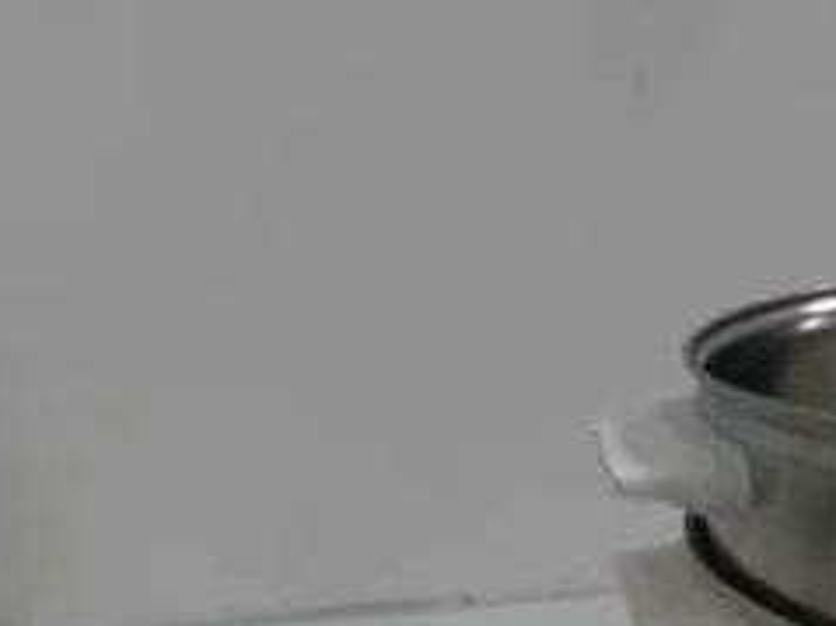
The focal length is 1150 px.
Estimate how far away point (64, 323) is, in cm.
74.4
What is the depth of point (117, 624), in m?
0.80
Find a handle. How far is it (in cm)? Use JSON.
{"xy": [673, 463], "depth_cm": 39.7}
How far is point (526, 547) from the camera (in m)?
0.76
